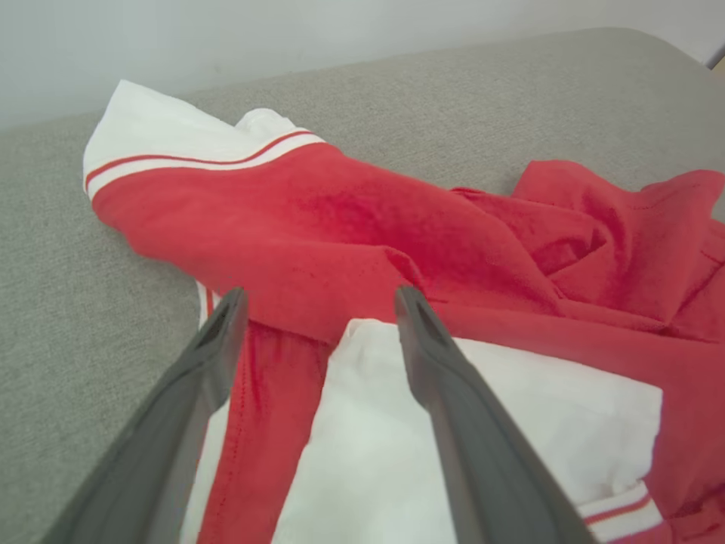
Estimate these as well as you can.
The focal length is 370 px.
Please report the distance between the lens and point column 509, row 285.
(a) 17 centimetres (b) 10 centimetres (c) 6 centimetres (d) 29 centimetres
a
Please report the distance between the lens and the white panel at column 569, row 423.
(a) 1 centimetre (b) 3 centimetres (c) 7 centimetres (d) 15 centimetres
d
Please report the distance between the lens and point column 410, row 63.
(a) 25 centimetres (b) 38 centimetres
b
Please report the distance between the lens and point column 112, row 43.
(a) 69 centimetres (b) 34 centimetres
b
